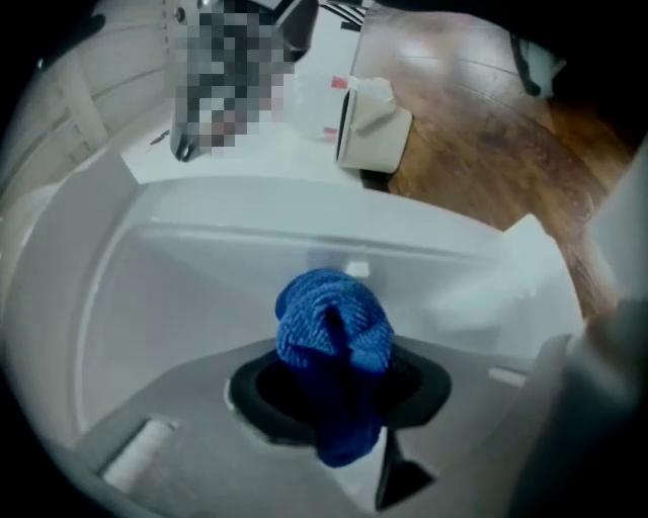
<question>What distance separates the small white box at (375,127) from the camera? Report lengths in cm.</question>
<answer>36.0 cm</answer>
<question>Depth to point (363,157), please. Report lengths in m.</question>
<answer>0.426 m</answer>
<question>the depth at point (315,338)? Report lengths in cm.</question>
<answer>6.8 cm</answer>
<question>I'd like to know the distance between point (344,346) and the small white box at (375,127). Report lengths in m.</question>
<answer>0.531 m</answer>
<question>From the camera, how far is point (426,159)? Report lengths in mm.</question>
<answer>311 mm</answer>
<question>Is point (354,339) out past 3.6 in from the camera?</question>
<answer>No</answer>
